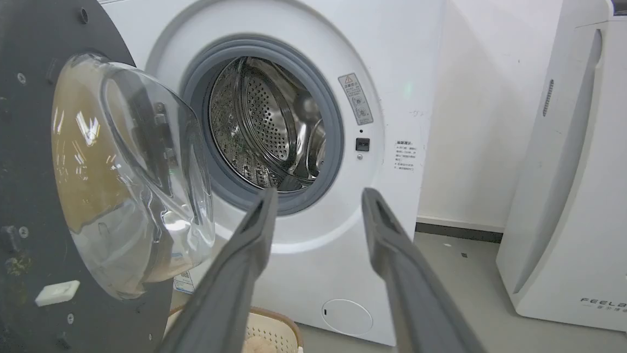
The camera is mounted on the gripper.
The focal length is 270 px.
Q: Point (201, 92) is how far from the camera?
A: 51.9 cm
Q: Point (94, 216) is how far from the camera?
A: 21.0 cm
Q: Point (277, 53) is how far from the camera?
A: 42.3 cm
